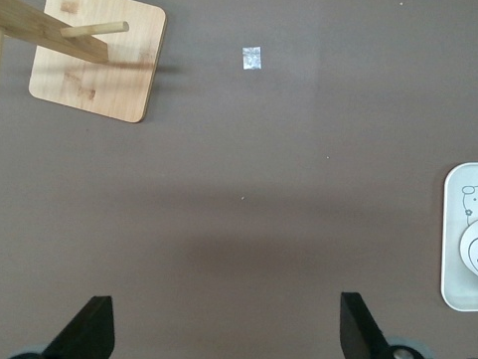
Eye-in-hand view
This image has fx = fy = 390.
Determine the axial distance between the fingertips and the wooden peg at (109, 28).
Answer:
Roughly 8.9 in.
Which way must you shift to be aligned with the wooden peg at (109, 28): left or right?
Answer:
From what I can see, left.
